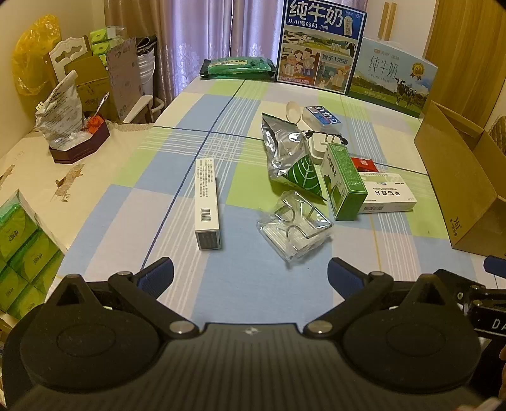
Before I pick it up, is the long white box at pixel (206,201) wider than 43 mm?

No.

Of the green pack at pixel (229,67) and the long white box at pixel (206,201), which is a longer way from the camera?

The green pack.

